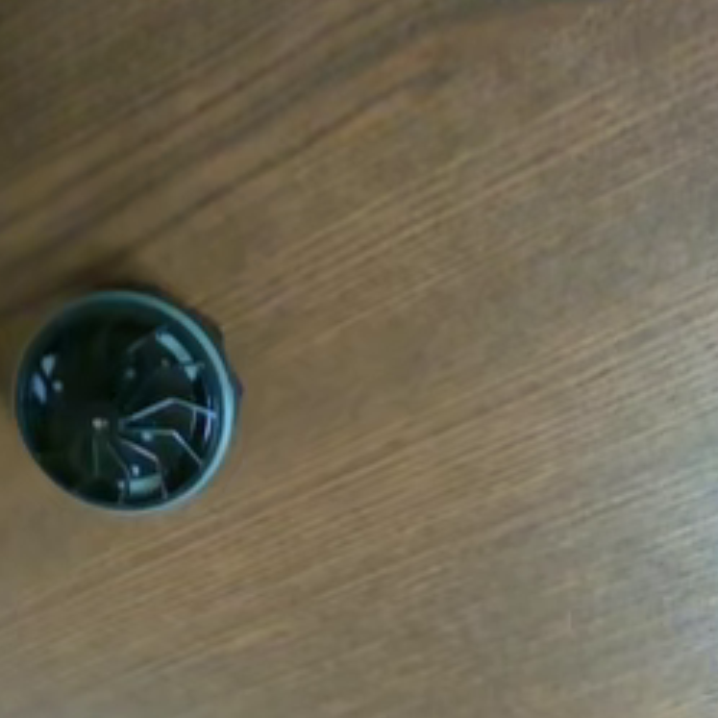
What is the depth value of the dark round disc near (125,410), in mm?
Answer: 216
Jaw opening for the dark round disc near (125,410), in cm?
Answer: 5.2
